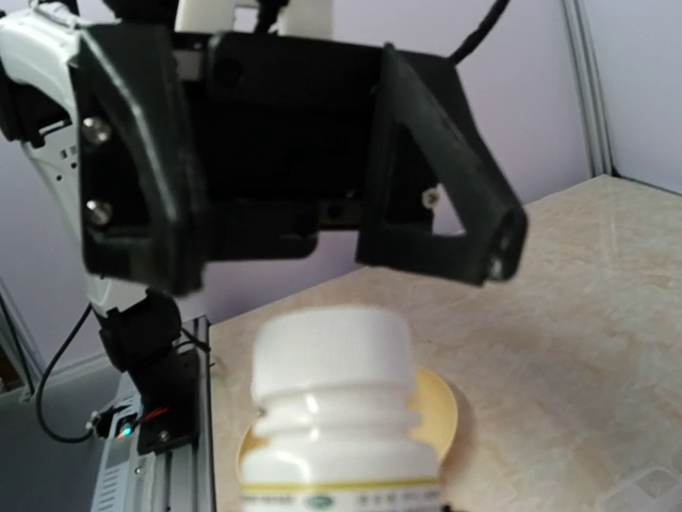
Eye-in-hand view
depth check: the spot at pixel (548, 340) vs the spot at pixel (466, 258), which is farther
the spot at pixel (548, 340)
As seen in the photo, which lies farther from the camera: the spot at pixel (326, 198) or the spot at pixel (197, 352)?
the spot at pixel (197, 352)
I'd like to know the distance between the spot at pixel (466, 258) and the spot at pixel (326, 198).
7 cm
